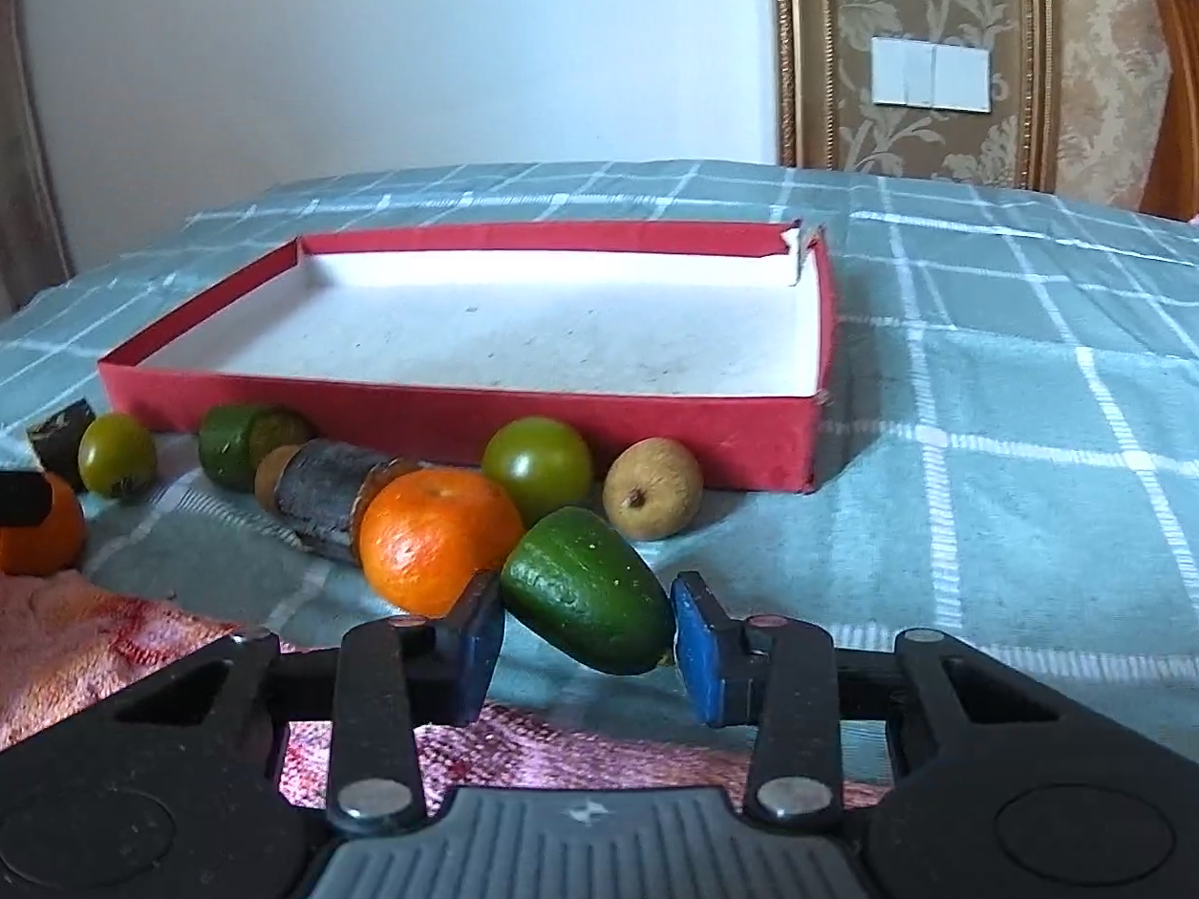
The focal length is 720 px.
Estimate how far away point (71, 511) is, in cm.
20.3
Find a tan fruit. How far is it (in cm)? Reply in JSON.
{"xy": [653, 488], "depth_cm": 20.1}
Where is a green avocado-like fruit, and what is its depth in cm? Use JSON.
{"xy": [588, 602], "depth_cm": 12.5}
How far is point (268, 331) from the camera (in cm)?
37.5
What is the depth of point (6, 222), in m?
0.906
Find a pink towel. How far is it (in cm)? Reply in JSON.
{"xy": [20, 640], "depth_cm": 15.1}
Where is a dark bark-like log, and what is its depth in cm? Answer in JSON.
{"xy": [331, 503], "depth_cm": 19.3}
